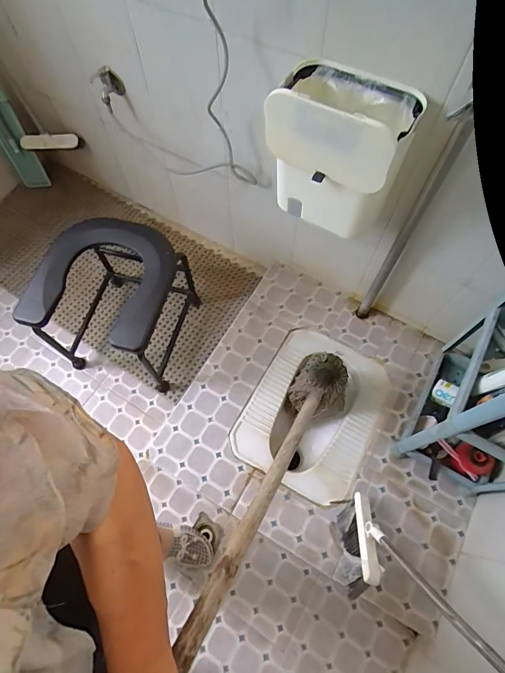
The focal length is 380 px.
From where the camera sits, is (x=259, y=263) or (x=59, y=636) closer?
(x=59, y=636)

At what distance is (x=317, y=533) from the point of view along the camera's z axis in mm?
1021

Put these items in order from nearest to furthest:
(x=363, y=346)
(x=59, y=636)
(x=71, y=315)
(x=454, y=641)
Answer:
(x=59, y=636) → (x=454, y=641) → (x=363, y=346) → (x=71, y=315)

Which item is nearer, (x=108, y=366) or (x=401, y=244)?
(x=401, y=244)

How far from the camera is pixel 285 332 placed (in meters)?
1.302

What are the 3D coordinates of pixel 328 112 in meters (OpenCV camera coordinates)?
(0.131, -0.386, 0.653)

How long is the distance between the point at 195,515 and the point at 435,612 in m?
0.675

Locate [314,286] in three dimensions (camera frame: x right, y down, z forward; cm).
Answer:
(22.6, -18.1, 138.5)

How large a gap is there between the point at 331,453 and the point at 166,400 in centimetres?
56.7

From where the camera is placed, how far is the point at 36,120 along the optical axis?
1.443 m

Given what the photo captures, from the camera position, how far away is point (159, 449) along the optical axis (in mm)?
1113

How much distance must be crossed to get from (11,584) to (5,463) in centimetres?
6.7

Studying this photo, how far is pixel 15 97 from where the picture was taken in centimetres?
140.2

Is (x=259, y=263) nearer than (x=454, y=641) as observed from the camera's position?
No

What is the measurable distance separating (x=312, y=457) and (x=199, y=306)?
2.201 ft

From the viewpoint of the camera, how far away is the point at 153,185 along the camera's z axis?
1.573 meters

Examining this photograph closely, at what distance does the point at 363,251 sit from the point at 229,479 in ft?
2.568

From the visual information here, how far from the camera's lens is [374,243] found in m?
1.106

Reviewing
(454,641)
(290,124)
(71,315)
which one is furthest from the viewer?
(71,315)

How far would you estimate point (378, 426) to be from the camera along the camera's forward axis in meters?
1.171

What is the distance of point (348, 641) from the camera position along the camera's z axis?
100.8 cm

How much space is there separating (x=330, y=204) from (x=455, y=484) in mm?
870

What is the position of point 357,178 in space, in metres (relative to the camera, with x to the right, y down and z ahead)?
(0.204, -0.307, 0.735)
